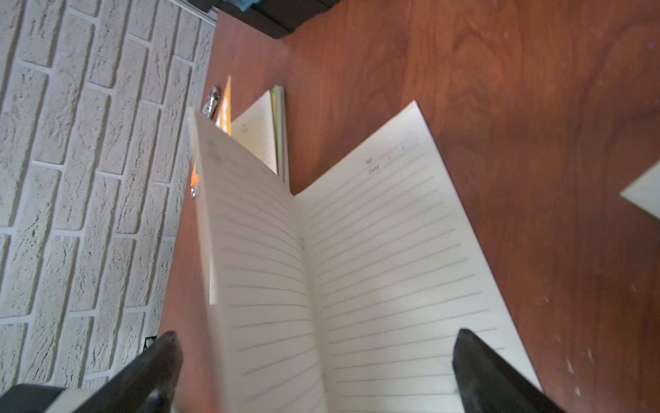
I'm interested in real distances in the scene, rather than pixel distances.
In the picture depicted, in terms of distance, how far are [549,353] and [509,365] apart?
6.6 cm

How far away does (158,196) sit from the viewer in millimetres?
597

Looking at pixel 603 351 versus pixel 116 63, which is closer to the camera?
pixel 603 351

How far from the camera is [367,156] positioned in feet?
0.699

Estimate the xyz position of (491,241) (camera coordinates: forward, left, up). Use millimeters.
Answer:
(146, -83, -16)

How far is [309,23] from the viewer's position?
301mm

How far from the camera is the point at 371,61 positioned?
22.3cm

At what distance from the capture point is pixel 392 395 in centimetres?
17.4

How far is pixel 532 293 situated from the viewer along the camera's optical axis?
0.131m

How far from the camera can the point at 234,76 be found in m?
0.449

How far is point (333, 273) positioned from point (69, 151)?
0.580m

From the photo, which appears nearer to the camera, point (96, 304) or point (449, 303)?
point (449, 303)

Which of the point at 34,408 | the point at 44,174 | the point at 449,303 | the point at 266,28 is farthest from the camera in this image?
the point at 44,174

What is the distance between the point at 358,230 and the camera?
20.9 cm

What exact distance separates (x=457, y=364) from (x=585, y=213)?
0.083 meters

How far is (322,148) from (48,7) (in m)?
0.612

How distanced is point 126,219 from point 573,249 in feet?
2.268

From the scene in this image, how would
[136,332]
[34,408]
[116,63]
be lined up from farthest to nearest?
[136,332] > [116,63] > [34,408]

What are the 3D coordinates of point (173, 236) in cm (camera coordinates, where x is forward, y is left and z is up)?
(62.3, 36.5, -6.3)

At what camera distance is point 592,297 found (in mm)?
117

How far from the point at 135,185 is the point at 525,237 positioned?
0.669 metres

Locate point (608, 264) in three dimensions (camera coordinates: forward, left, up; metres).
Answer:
(0.115, -0.111, -0.021)

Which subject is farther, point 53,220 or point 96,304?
point 96,304
